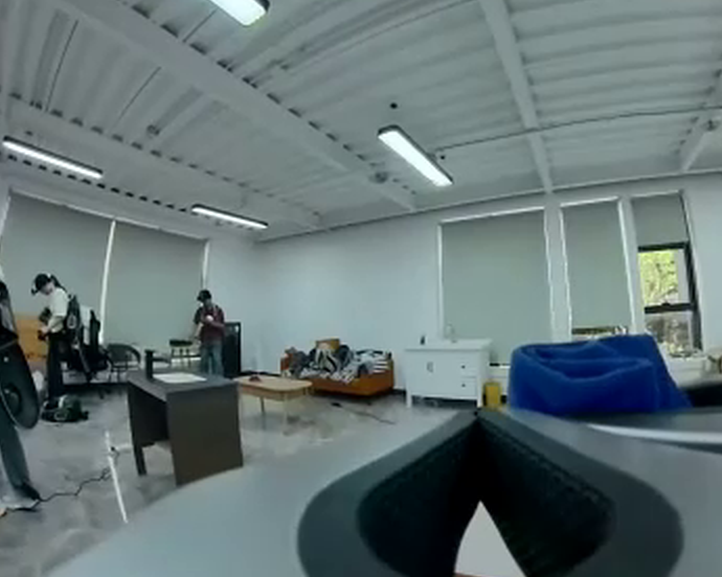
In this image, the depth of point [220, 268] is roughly 5.84 m.
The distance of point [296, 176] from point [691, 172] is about 5.03 m.
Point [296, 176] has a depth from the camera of 4.08 m.
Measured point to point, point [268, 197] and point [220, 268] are 1.78 m apart.
